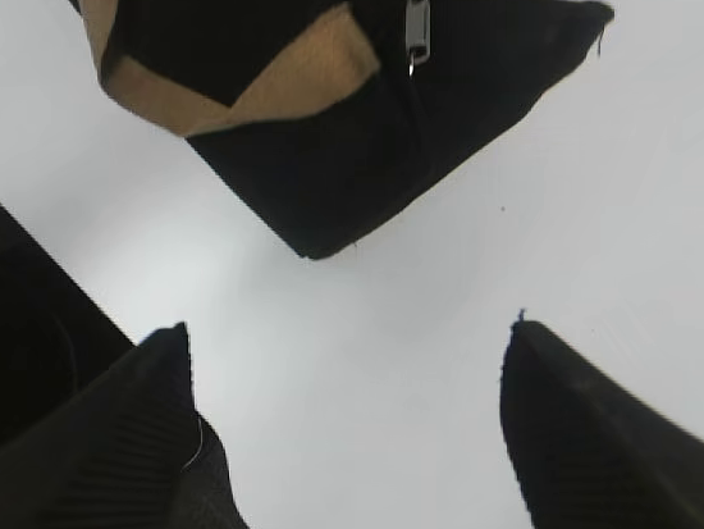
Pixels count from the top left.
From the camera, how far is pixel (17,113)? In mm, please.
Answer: 362 mm.
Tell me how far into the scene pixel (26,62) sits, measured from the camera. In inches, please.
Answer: 14.2 in.
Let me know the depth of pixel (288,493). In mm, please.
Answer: 389 mm.
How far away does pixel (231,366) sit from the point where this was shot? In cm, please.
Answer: 38.2 cm.
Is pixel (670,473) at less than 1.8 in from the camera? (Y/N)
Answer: N.
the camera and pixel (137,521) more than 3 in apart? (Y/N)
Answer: Y.
